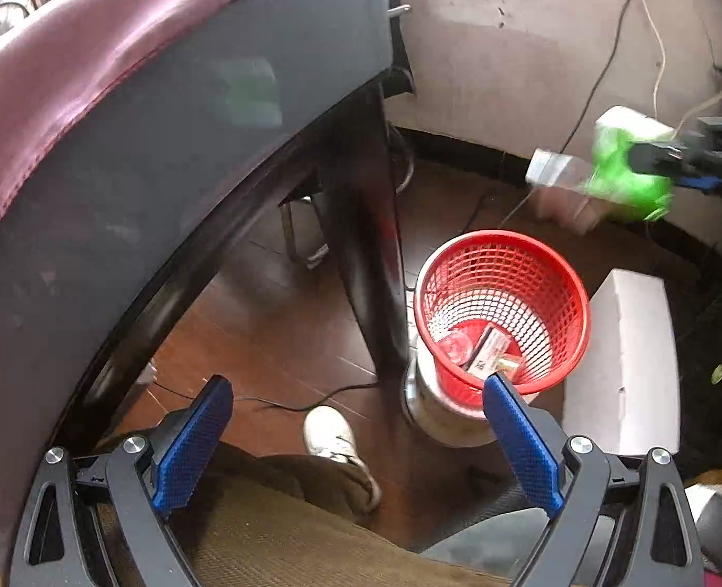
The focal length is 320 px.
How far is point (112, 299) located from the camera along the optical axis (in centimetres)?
9.5

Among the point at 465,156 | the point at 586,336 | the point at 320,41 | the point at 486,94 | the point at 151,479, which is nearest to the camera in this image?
the point at 151,479

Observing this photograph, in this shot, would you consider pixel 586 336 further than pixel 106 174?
Yes

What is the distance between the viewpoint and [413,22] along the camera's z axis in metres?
0.680

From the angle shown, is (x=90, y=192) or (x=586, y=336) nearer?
(x=90, y=192)

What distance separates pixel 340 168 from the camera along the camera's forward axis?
0.255 meters

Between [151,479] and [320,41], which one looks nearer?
[151,479]

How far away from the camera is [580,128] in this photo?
66.9 cm

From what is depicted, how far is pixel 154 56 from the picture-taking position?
0.063 meters

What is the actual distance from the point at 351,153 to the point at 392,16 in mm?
586

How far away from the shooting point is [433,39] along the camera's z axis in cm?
70.3

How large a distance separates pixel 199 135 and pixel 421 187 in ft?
3.309

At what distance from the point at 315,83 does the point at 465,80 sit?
2.901ft

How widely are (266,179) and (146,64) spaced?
0.311 feet

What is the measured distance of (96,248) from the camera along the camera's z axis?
0.081 meters

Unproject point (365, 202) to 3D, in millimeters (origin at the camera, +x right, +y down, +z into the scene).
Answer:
(4, -85, 295)

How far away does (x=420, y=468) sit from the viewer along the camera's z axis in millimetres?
597

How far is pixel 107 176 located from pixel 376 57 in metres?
0.183

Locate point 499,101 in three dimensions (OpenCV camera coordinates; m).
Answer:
(0.415, -0.570, 0.767)

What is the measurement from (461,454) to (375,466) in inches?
7.26

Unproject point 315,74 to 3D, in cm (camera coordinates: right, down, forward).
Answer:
(-2.4, -11.5, 13.9)

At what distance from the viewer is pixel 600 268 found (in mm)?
758

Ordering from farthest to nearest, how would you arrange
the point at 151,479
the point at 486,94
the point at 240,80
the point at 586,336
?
the point at 486,94 → the point at 586,336 → the point at 240,80 → the point at 151,479
